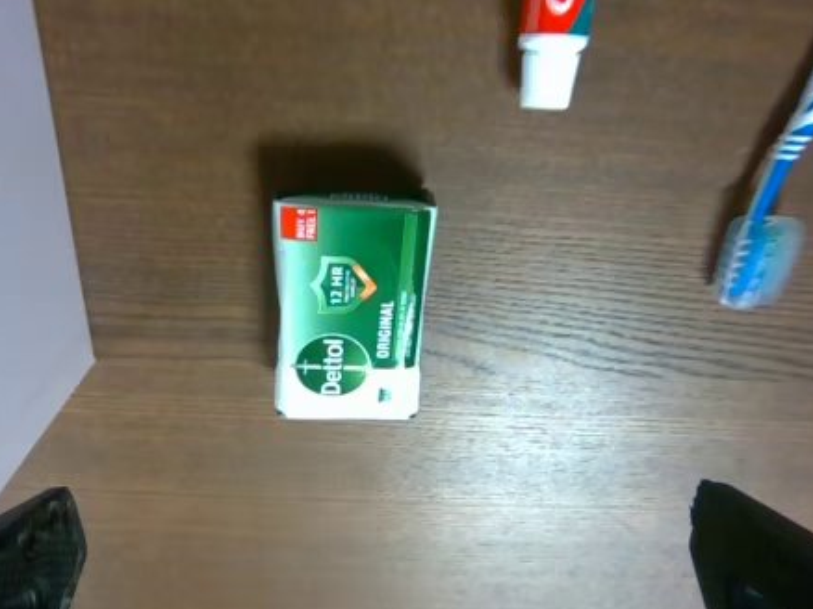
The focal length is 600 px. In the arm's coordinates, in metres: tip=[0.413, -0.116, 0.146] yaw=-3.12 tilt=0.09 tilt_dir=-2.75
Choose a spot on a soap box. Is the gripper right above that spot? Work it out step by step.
Soap box: pixel (353, 238)
Spot straight below the gripper: (344, 262)
Error right in the picture ~ 0.003 m
Error up in the picture ~ 0.009 m
Picture right, in the arm's axes = (cos(yaw), sin(yaw)) = (cos(-3.12), sin(-3.12)) = (-1.000, -0.022)
Picture up, in the arm's axes = (-sin(yaw), cos(yaw)) = (0.022, -1.000)
Move = error right * picture right + error up * picture up = 0.003 * (-1.000, -0.022) + 0.009 * (0.022, -1.000) = (-0.003, -0.009) m
Target = tip + move = (0.413, -0.116) + (-0.003, -0.009) = (0.410, -0.125) m
Distance to move = sqrt((-0.003)**2 + (-0.009)**2) = 0.009 m
Lined up (within 0.02 m)? 0.009 < 0.02, so yes
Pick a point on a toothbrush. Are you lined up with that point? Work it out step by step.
Toothbrush: pixel (767, 236)
Spot straight below the gripper: (344, 262)
Error right in the picture ~ 0.163 m
Error up in the picture ~ 0.003 m
Picture right, in the arm's axes = (cos(yaw), sin(yaw)) = (cos(-3.12), sin(-3.12)) = (-1.000, -0.022)
Picture up, in the arm's axes = (-sin(yaw), cos(yaw)) = (0.022, -1.000)
Move = error right * picture right + error up * picture up = 0.163 * (-1.000, -0.022) + 0.003 * (0.022, -1.000) = (-0.163, -0.007) m
Target = tip + move = (0.413, -0.116) + (-0.163, -0.007) = (0.250, -0.123) m
Distance to move = sqrt((-0.163)**2 + (-0.007)**2) = 0.163 m
Lined up (within 0.02 m)? 0.163 >= 0.02, so no
